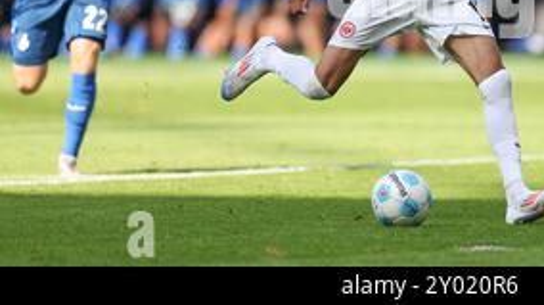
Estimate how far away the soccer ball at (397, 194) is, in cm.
1112.5
